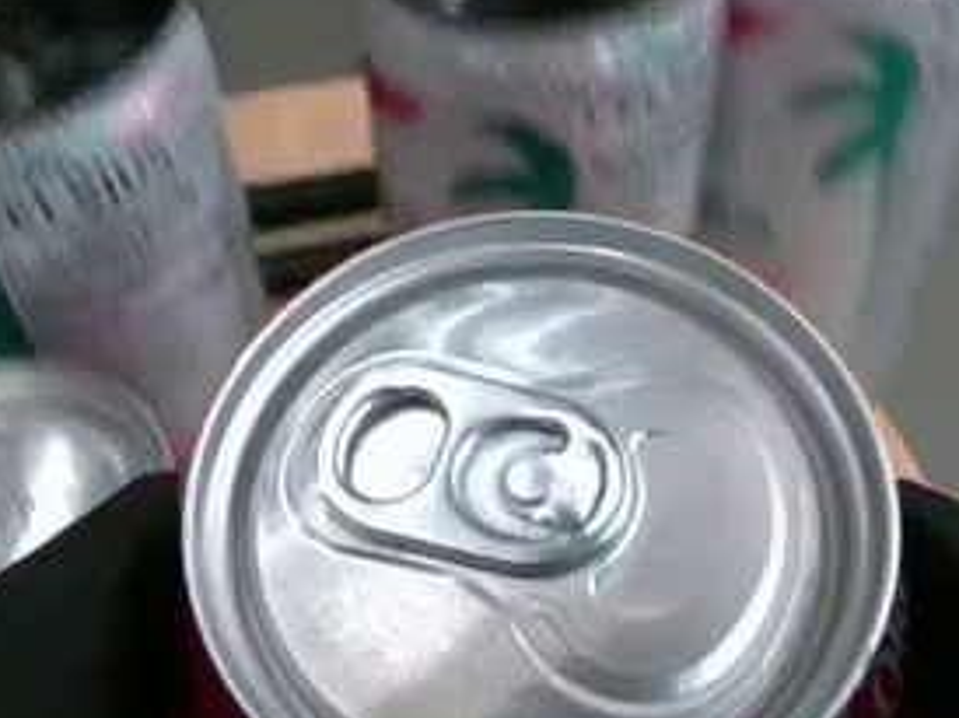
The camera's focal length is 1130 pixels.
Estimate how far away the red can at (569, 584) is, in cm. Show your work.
Actual size ≈ 5.5 cm
Opposite edges: (187, 584), (904, 584)
Size in pixels = 904 - 187 = 717 px
Depth = focal length · actual size / size in pixels = 1130 · 5.5 / 717 = 8.7 cm
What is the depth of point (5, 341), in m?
0.167
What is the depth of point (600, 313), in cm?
10.0
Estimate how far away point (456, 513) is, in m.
0.090
